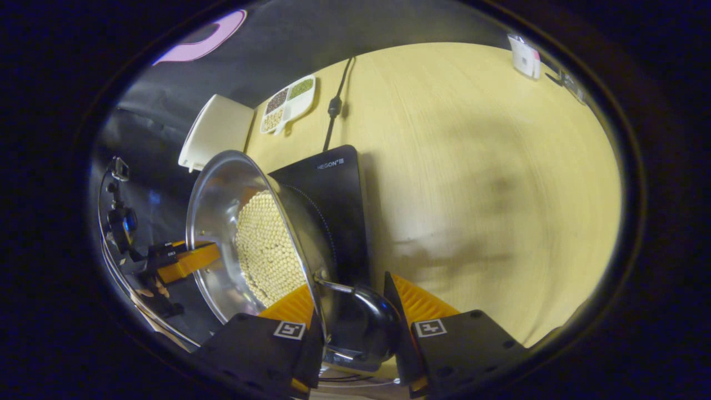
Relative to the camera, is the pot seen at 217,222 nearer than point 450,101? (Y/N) N
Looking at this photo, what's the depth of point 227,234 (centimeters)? ~23.6 cm
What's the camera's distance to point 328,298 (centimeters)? ~10.4 cm
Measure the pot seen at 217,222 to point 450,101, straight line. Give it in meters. ~0.415 m
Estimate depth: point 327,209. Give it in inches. ~7.4 in
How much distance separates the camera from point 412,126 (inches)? ~8.4 in
